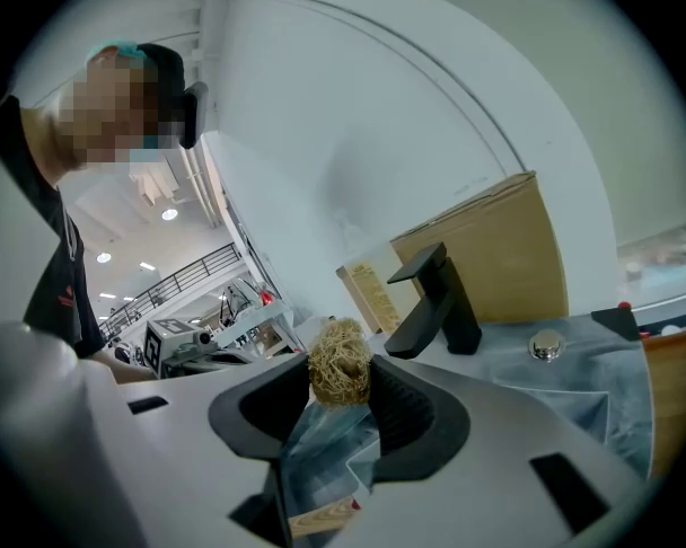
1. Tell me how far into the scene the scrubber at column 339, row 360 sits, measured from the camera.
4 inches
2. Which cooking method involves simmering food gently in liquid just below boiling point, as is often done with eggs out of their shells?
Poaching
3. Estimate the true distance between the point at column 214, row 215 and the scrubber at column 339, row 360.
325 inches
4. What's the spatial distance between the point at column 336, row 325 and the point at column 366, row 261?
8 inches
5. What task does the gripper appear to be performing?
It appears to be holding a scouring pad at a sink, possibly for cleaning.
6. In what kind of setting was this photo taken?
It was taken at a sink with a black faucet, inside a large, bright indoor space with a railed upper level.
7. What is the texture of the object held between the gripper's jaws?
Tangled, wiry strands
8. Please determine whether the point at column 331, row 127 is closer to the camera than the point at column 306, row 328. Answer yes or no.
yes
